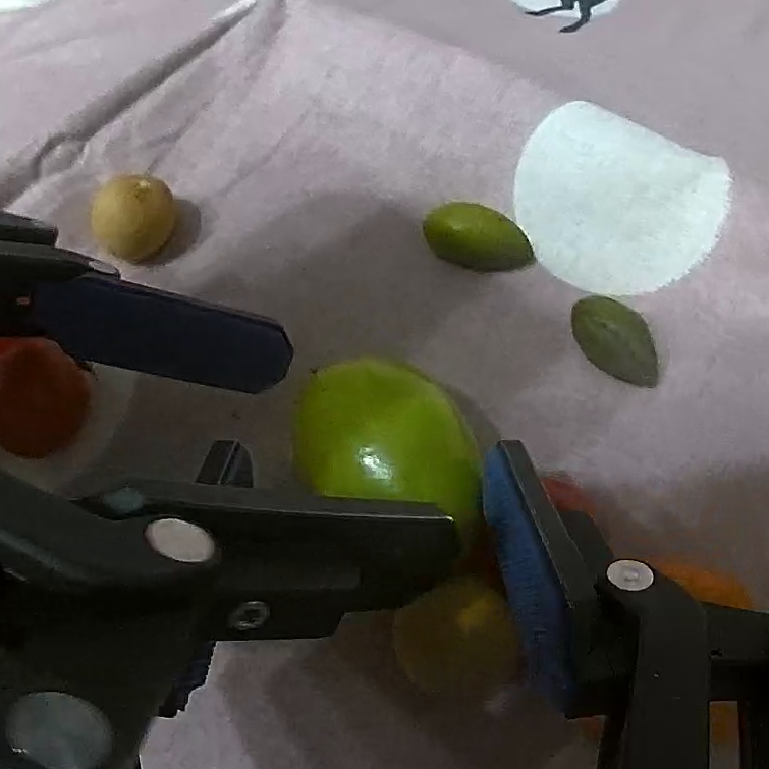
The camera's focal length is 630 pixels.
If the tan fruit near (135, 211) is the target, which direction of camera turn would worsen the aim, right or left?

right

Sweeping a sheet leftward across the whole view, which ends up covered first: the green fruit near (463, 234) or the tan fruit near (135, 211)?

the green fruit

